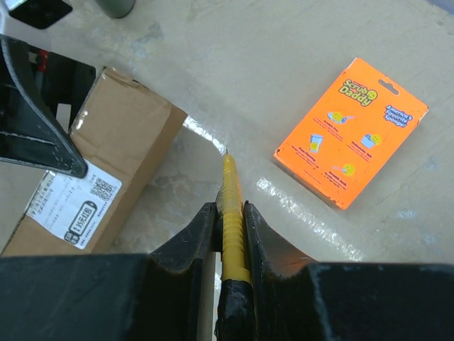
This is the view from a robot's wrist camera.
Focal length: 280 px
How wide must the gripper open to fit around the orange box at [350, 133]? Answer: 102 mm
would the white label at [68, 205] be more than 100 mm across
Reply YES or NO. Answer: NO
Looking at this picture, how long is the orange box at [350, 133]? Answer: 155 mm
